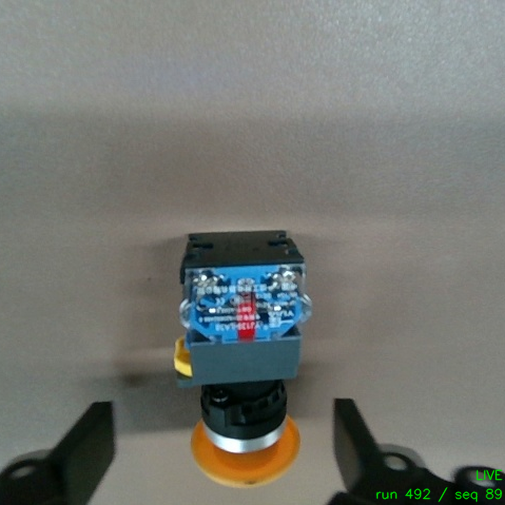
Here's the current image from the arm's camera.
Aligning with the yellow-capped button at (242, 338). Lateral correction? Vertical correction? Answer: Approximately 0.3 inches to the right and 1.7 inches up.
